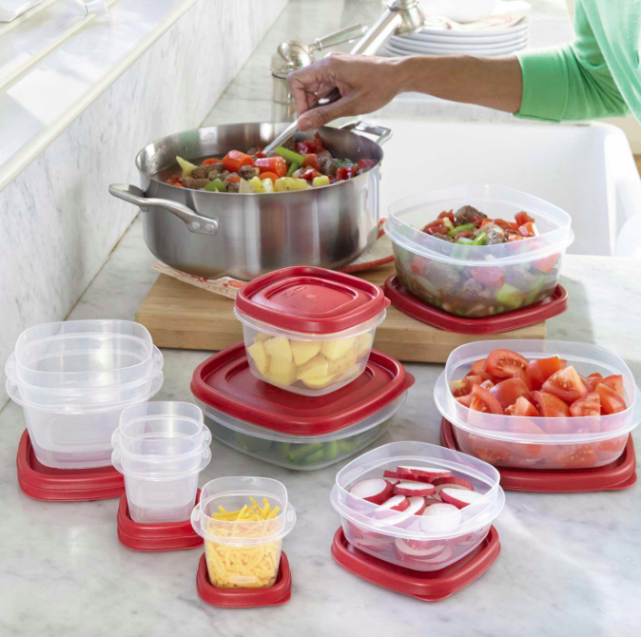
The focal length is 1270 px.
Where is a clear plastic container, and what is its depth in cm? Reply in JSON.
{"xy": [300, 445], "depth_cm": 121.6}
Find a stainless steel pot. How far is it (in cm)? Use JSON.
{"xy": [256, 215], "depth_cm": 140.1}
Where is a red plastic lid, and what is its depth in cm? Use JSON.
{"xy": [290, 406], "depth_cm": 123.3}
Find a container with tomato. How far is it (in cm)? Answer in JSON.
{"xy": [539, 403], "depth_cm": 119.9}
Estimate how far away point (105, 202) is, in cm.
158.9
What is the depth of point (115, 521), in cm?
115.7
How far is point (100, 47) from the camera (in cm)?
154.1
